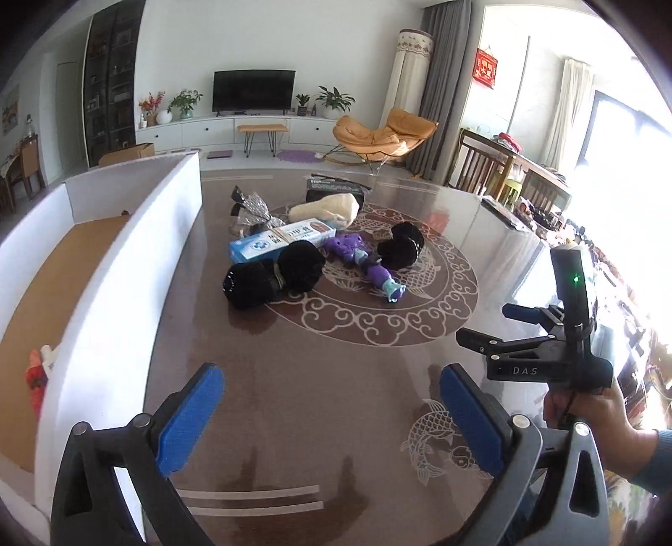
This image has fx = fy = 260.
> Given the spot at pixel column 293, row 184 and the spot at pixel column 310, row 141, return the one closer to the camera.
The spot at pixel column 293, row 184.
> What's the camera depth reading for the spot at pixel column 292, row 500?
Roughly 130mm.
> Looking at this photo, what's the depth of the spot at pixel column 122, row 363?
Roughly 132mm.
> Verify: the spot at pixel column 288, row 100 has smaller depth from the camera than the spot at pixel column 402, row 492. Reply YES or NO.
NO.
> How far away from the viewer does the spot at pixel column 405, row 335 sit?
Roughly 250mm.
